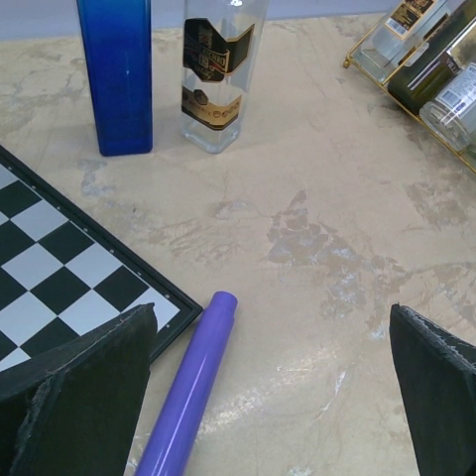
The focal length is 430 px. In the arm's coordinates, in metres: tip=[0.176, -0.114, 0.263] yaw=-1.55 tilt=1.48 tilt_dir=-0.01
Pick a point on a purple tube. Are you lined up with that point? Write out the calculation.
Purple tube: at (161, 456)
Going straight down, the gripper lands at: (209, 450)
Error right in the picture ≈ -0.036 m
Error up in the picture ≈ -0.012 m
Picture right, in the arm's axes = (cos(yaw), sin(yaw)) = (cos(-1.55), sin(-1.55)) = (0.021, -1.000)
Picture up, in the arm's axes = (-sin(yaw), cos(yaw)) = (1.000, 0.021)
Move = error right * picture right + error up * picture up = -0.036 * (0.021, -1.000) + (-0.012) * (1.000, 0.021) = (-0.013, 0.036) m
Target = tip + move = (0.176, -0.114) + (-0.013, 0.036) = (0.163, -0.078) m
Distance to move = sqrt((-0.013)^2 + 0.036^2) = 0.038 m
Lined up (within 0.02 m)? 0.038 >= 0.02, so no
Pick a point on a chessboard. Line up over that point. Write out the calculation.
Chessboard: at (0, 275)
Going straight down, the gripper lands at: (209, 450)
Error right in the picture ≈ -0.194 m
Error up in the picture ≈ 0.125 m
Picture right, in the arm's axes = (cos(yaw), sin(yaw)) = (cos(-1.55), sin(-1.55)) = (0.021, -1.000)
Picture up, in the arm's axes = (-sin(yaw), cos(yaw)) = (1.000, 0.021)
Move = error right * picture right + error up * picture up = -0.194 * (0.021, -1.000) + 0.125 * (1.000, 0.021) = (0.121, 0.197) m
Target = tip + move = (0.176, -0.114) + (0.121, 0.197) = (0.297, 0.083) m
Distance to move = sqrt(0.121^2 + 0.197^2) = 0.231 m
Lined up before moving (within 0.02 m)? 0.231 >= 0.02, so no
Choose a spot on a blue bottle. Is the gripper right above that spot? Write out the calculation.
Blue bottle: at (120, 121)
Going straight down, the gripper lands at: (209, 450)
Error right in the picture ≈ -0.134 m
Error up in the picture ≈ 0.307 m
Picture right, in the arm's axes = (cos(yaw), sin(yaw)) = (cos(-1.55), sin(-1.55)) = (0.021, -1.000)
Picture up, in the arm's axes = (-sin(yaw), cos(yaw)) = (1.000, 0.021)
Move = error right * picture right + error up * picture up = -0.134 * (0.021, -1.000) + 0.307 * (1.000, 0.021) = (0.304, 0.140) m
Target = tip + move = (0.176, -0.114) + (0.304, 0.140) = (0.480, 0.026) m
Distance to move = sqrt(0.304^2 + 0.140^2) = 0.335 m
Lined up (within 0.02 m)? 0.335 >= 0.02, so no
